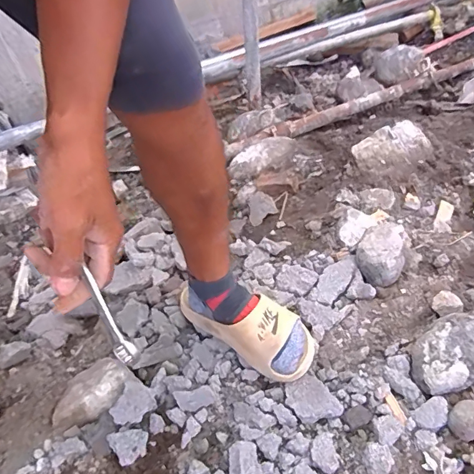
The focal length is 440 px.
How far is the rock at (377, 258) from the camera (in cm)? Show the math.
Endpoints: (383, 222), (383, 287)
True size ≈ 13.2 cm
Size in the image = 287 - 222 = 65 px
Distance from the camera = focal length * true size / size in the image = 440 * 13.2 / 65 = 89.4 cm
